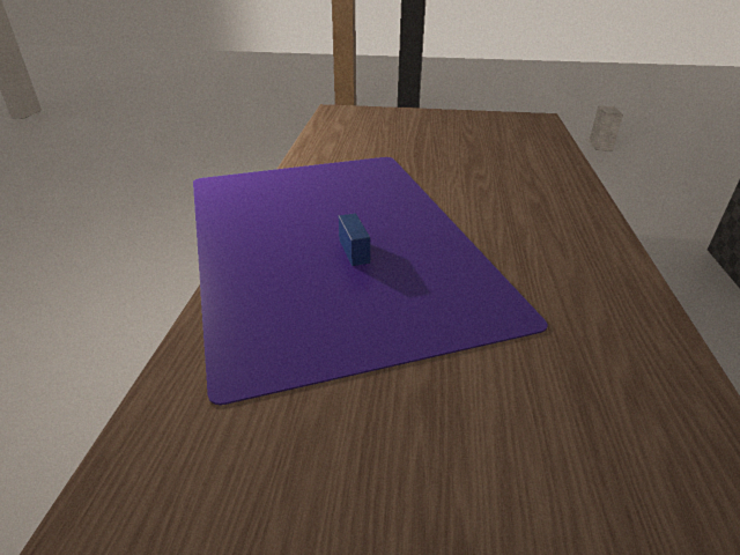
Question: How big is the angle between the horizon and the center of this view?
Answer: 35°

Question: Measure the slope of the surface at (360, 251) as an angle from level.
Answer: 90°

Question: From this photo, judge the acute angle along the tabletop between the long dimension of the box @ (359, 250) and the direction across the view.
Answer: 73°

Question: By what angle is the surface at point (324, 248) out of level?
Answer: 0°

